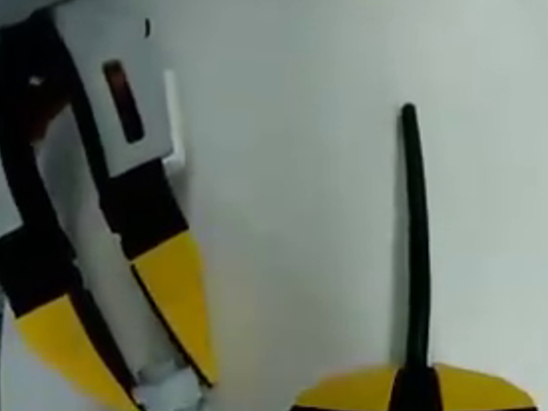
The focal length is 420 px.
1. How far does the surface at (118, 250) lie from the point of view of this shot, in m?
That's 0.166 m.
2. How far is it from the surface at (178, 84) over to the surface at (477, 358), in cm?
Somewhere around 17.4 cm.
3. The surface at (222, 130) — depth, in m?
It's 0.179 m away.
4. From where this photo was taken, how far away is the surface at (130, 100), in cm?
About 11.9 cm from the camera.
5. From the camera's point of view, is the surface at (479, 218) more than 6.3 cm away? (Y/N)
Y
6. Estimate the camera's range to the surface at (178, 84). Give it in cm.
19.8 cm from the camera.
